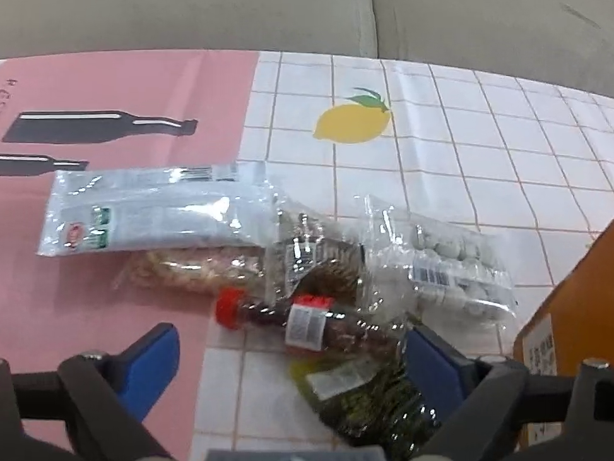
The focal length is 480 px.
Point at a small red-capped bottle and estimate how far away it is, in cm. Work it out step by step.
Position in the image: (301, 318)
Edges: (307, 350), (313, 296)
Apparent size = sqrt((313 - 307)**2 + (350 - 296)**2) = 54 px
Physical size ~ 2.6 cm
Depth = focal length * physical size / apparent size = 480 * 2.6 / 54 = 23.1 cm
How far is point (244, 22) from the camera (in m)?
0.48
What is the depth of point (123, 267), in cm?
27.4
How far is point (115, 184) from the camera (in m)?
0.27
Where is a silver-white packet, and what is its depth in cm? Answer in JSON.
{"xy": [156, 211], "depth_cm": 25.7}
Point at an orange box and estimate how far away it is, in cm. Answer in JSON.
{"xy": [587, 295], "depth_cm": 17.5}
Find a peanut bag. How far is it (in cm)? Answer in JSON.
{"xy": [195, 269], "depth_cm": 25.4}
